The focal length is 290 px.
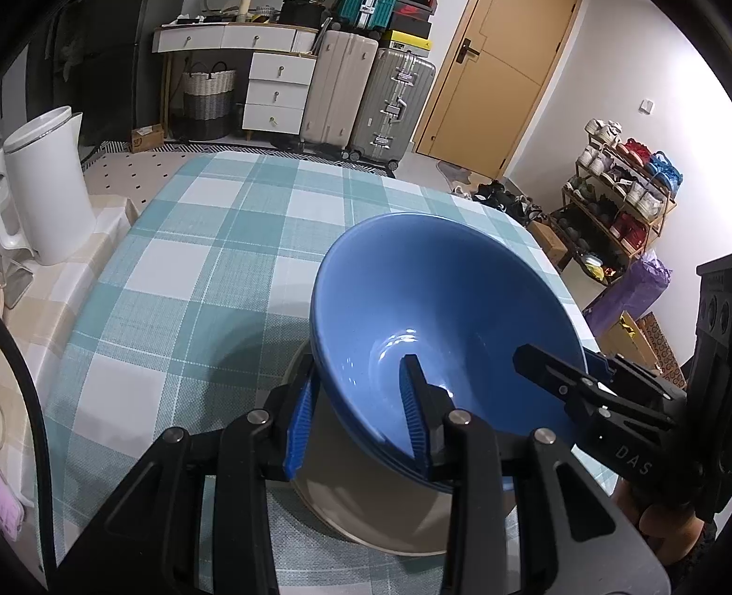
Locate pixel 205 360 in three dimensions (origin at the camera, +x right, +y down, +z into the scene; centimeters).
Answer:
(-14.3, 5.7, 22.4)

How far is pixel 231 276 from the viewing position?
29.3cm

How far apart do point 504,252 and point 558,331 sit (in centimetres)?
7.9

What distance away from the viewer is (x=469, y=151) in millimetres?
2458

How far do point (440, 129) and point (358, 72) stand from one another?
1151 millimetres

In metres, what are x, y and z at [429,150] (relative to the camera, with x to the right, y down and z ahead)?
(0.608, -1.388, 2.433)

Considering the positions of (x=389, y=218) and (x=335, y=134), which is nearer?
(x=389, y=218)

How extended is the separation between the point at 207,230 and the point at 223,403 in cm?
23.1

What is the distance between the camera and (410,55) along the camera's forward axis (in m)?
1.323

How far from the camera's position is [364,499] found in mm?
172

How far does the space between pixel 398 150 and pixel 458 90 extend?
1.032 m

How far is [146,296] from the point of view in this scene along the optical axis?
0.238 m

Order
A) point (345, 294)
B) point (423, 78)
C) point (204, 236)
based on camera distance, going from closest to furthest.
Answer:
1. point (345, 294)
2. point (204, 236)
3. point (423, 78)

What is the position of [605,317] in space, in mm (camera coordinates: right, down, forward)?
(1540, 146, 1369)

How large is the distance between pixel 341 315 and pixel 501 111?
2983 millimetres

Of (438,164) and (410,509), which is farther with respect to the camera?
(438,164)

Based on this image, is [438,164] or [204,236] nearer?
[204,236]

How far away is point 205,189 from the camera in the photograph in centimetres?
38.0

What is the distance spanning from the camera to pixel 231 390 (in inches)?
8.49

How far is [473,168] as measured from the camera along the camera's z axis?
2.613 m

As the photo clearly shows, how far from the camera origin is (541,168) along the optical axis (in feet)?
7.739

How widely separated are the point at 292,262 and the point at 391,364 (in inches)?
7.63

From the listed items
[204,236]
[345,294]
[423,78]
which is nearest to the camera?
[345,294]
